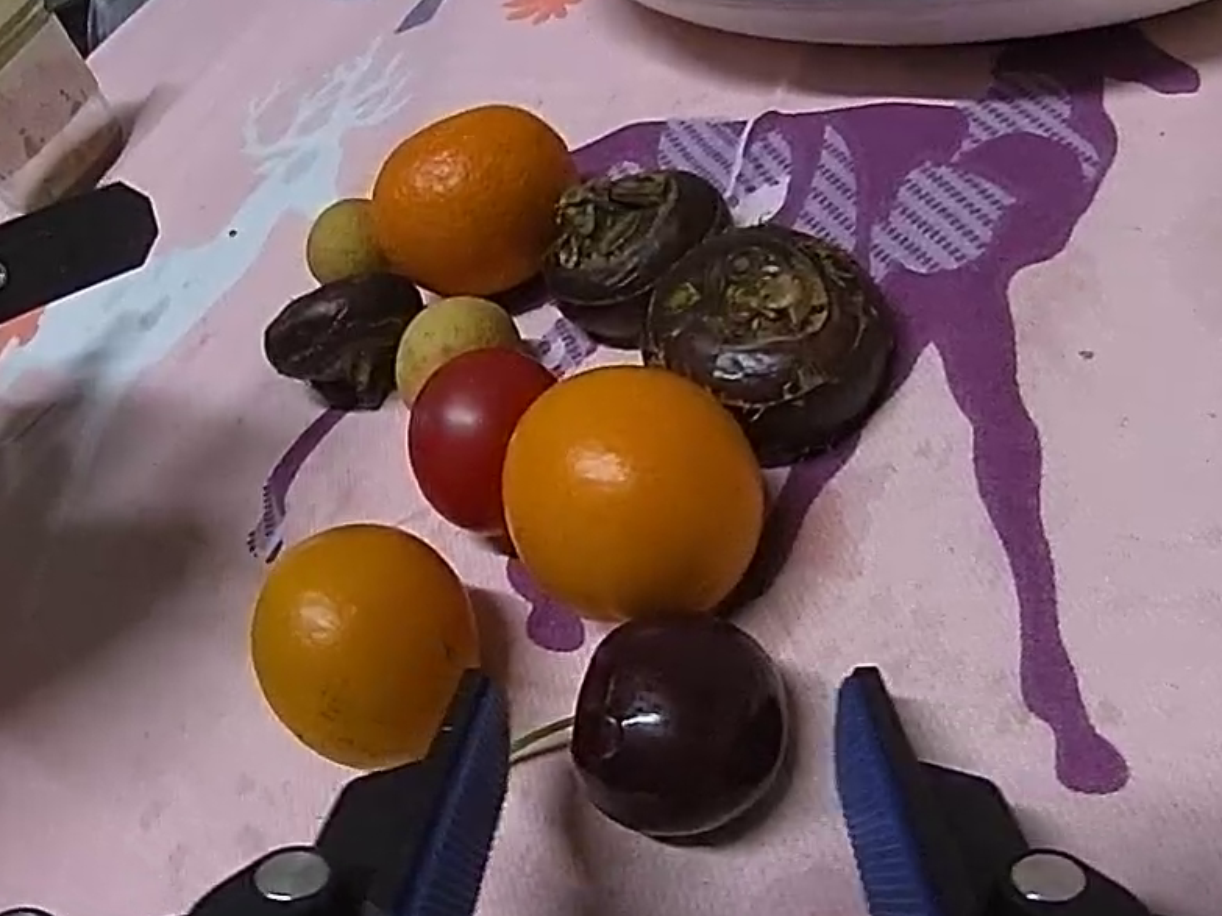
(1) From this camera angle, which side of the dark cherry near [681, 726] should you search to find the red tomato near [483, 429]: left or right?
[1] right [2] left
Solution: 2
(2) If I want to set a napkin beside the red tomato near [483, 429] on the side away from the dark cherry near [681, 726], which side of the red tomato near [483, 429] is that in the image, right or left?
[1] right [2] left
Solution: 2
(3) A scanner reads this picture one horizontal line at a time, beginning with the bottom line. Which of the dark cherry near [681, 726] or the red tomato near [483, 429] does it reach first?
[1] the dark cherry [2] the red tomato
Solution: 1
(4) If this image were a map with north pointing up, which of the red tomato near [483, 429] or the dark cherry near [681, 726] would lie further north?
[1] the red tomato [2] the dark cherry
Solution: 1
